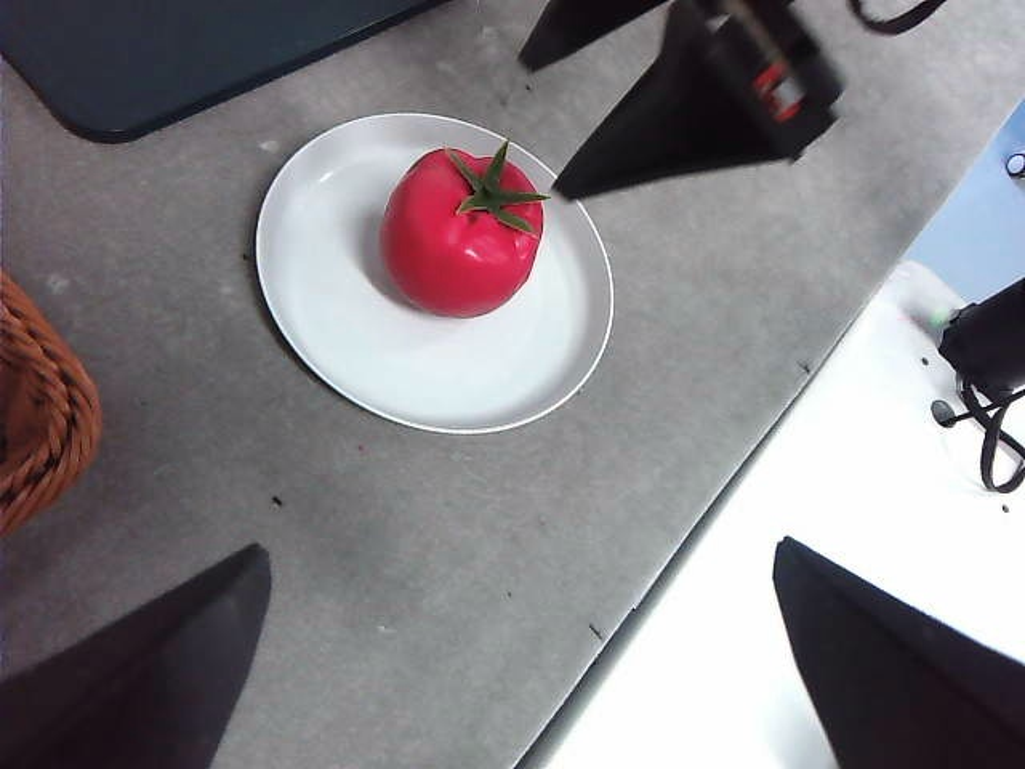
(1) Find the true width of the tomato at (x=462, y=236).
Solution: 0.076 meters.
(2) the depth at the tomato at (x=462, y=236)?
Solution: 0.328 meters.
